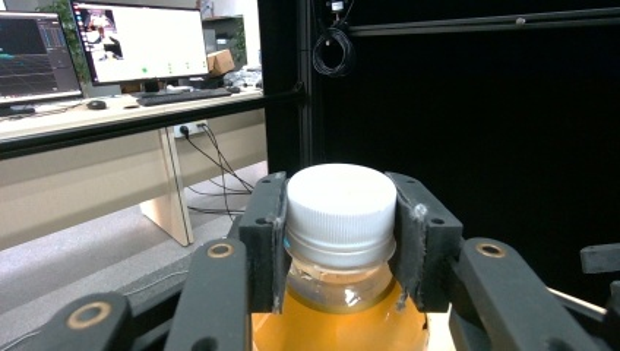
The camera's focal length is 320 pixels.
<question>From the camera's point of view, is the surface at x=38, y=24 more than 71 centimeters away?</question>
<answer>Yes.</answer>
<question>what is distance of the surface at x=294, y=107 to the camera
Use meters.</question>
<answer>Approximately 1.389 meters.</answer>
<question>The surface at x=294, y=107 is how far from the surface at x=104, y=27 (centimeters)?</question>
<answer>Approximately 95.5 centimeters.</answer>
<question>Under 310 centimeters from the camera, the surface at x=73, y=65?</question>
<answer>Yes.</answer>
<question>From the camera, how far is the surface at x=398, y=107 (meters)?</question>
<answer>Approximately 1.198 meters.</answer>
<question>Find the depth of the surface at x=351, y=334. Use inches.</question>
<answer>Approximately 3.4 inches.</answer>
